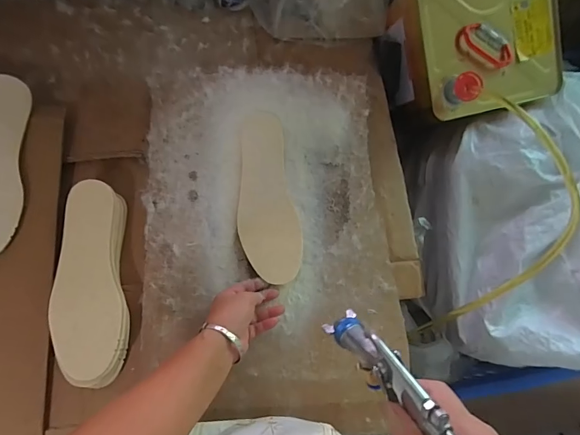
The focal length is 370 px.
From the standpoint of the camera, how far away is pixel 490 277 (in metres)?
0.619

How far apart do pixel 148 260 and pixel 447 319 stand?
498 millimetres

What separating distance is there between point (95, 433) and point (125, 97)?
0.496 meters

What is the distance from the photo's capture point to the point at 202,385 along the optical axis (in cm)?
38.6

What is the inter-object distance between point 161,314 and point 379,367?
0.357 metres

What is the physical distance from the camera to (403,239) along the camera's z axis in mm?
601

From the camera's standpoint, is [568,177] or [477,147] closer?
[568,177]

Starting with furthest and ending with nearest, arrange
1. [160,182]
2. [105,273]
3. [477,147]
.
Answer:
[477,147], [160,182], [105,273]

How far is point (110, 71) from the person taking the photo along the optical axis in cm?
62.8

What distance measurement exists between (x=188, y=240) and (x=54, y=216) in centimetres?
20.4

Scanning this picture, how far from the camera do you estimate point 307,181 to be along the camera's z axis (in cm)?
59.5

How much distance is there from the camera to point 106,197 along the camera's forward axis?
20.96 inches

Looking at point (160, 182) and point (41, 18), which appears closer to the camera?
point (160, 182)

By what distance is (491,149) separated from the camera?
2.074 feet

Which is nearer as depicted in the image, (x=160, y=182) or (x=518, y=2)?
(x=160, y=182)

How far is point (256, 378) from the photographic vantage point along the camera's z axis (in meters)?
0.527

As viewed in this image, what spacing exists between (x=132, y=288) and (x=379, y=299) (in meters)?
0.372

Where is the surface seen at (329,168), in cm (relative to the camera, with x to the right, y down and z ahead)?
(6.2, -7.8, 60.4)

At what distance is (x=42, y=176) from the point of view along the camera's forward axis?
21.54 inches

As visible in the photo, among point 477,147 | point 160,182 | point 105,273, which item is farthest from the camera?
point 477,147

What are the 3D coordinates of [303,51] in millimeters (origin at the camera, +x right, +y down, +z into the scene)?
(23, -304, 695)

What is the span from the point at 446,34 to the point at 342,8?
19.8cm

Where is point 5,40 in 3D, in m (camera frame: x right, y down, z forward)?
(-0.507, -0.315, 0.644)
